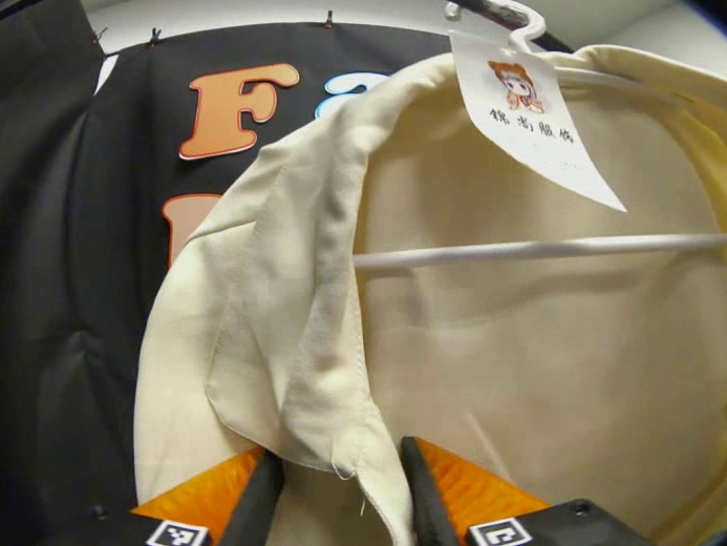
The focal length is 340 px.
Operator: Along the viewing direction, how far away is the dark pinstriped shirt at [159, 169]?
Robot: The camera can't see the dark pinstriped shirt from here.
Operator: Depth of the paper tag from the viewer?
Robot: 9.4 centimetres
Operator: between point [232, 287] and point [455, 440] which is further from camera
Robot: Point [232, 287]
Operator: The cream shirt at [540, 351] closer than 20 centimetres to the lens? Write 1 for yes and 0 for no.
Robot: 1
